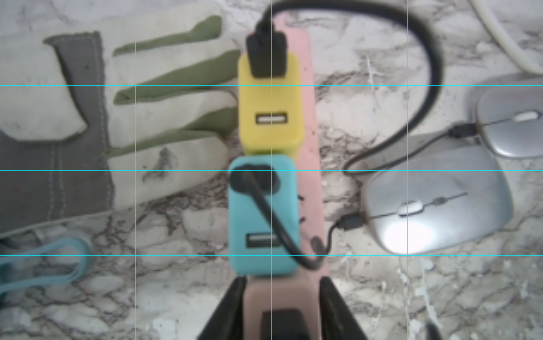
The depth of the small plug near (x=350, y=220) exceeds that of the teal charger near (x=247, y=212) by 66 mm.
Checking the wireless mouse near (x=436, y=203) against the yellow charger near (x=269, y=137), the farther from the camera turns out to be the wireless mouse.
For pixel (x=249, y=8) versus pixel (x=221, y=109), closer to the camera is pixel (x=221, y=109).
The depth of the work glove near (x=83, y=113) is 148 mm.
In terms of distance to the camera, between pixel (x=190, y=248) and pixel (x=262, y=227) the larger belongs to pixel (x=190, y=248).
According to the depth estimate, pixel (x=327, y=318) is 75 mm from the camera.
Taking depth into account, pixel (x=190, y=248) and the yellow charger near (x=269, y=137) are 104 mm apart.
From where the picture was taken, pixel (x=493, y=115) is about 147 mm away.
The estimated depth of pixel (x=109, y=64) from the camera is 154 mm.
